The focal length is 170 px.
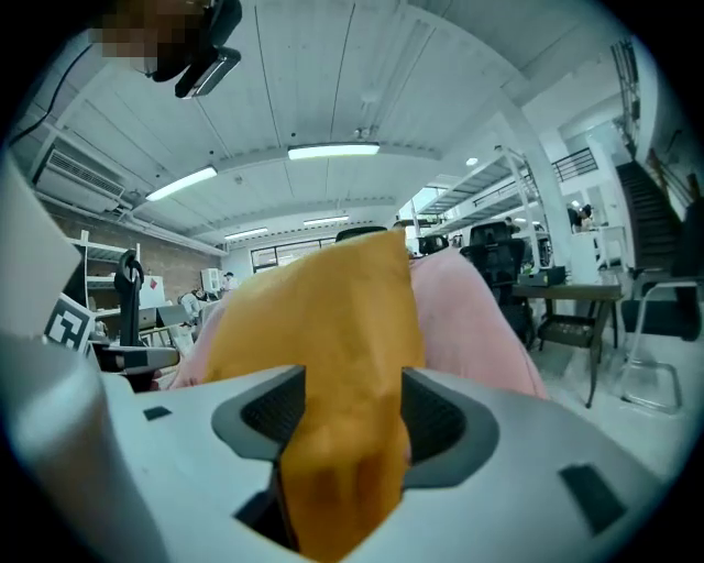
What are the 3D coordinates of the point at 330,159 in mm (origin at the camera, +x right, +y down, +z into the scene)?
(-390, -2031, 2308)

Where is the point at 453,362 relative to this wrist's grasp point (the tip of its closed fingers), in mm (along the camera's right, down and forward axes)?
(123, 38, 61)

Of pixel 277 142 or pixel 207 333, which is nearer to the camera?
pixel 207 333

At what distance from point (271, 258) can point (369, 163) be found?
11.074 feet

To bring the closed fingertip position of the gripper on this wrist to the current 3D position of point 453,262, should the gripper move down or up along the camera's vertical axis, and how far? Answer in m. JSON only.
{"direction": "up", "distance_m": 0.091}

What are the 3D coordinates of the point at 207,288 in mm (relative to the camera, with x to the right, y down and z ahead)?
(-3955, 98, 3602)

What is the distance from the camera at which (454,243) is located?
2.17 meters

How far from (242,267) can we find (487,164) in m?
5.44

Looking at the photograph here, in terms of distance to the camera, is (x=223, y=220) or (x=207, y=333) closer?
(x=207, y=333)

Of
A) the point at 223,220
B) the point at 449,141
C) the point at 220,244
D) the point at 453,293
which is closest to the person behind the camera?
the point at 453,293

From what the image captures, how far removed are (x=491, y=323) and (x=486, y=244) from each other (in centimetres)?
125.1

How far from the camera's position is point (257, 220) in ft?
11.20

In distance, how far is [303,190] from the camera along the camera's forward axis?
3.06 metres

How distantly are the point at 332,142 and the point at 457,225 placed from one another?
2.09 m

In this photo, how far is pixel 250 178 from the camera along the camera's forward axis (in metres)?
2.25

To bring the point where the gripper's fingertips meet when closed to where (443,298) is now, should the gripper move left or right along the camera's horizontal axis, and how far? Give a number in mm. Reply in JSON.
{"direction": "right", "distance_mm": 138}

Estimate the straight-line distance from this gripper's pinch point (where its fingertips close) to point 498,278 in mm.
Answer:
1472

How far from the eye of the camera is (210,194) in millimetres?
2218

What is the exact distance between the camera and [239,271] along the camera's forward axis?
4.08 metres

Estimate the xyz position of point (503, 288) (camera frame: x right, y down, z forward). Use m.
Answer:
(1.126, 0.028, 1.011)

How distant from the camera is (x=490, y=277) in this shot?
1.11 m

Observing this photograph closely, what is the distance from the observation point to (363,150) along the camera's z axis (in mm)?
1796

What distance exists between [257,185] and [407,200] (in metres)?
3.36

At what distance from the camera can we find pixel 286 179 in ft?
8.42

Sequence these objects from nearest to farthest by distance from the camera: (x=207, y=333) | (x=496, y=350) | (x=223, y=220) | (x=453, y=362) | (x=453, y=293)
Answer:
(x=496, y=350), (x=453, y=362), (x=453, y=293), (x=207, y=333), (x=223, y=220)

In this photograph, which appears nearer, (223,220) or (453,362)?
(453,362)

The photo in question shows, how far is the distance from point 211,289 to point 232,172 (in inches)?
125.87
